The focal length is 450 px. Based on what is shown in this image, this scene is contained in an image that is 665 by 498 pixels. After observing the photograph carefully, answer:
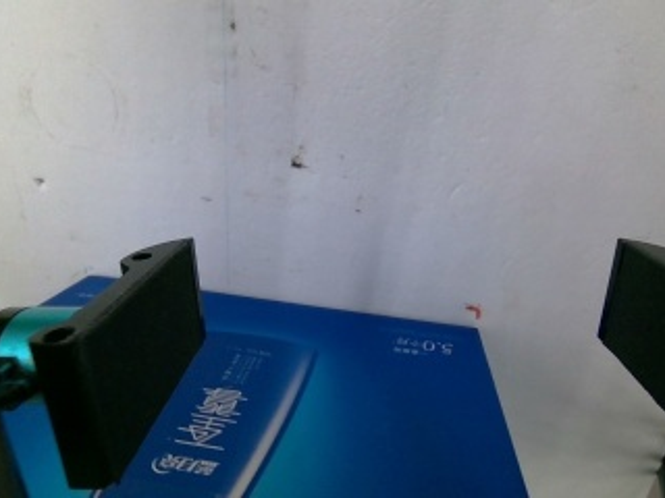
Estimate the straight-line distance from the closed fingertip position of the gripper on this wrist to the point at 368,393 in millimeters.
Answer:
110

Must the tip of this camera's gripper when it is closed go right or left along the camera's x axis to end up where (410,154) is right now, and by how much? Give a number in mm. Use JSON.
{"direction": "right", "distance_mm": 25}

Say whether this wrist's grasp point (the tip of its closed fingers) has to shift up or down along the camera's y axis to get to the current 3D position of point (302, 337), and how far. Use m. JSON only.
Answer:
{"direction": "down", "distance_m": 0.040}

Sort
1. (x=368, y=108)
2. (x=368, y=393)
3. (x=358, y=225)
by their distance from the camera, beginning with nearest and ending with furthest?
(x=368, y=393) → (x=368, y=108) → (x=358, y=225)

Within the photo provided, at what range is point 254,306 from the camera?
0.276 meters

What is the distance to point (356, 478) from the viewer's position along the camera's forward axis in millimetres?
162

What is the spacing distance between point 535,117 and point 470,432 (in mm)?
159

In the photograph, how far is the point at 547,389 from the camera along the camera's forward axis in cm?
28.2

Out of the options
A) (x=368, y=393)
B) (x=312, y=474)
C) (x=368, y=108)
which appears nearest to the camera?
(x=312, y=474)

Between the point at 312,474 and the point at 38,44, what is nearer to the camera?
the point at 312,474

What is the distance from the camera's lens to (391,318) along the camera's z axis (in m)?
0.274

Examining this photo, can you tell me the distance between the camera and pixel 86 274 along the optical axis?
0.972ft

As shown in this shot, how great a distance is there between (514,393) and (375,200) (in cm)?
15.7

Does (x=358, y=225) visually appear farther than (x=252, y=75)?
Yes

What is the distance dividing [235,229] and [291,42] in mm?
108

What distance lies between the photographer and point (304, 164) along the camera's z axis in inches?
9.94

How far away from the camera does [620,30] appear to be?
0.209m

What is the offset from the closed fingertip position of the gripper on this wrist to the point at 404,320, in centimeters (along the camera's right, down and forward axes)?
(2.7, 3.6, 15.9)

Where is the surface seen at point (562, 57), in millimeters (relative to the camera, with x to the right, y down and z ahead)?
(114, -96, 216)

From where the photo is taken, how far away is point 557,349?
271 millimetres

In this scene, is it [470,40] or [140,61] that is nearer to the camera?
[470,40]

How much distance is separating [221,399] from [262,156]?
0.130 meters

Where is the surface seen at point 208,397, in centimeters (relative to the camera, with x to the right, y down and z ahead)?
(-5.2, 6.3, 19.4)

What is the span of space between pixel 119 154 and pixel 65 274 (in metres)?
0.092

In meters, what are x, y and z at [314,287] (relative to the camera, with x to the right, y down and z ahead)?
(-0.010, 0.024, 0.278)

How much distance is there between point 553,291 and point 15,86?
32.7 cm

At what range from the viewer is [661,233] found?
0.239m
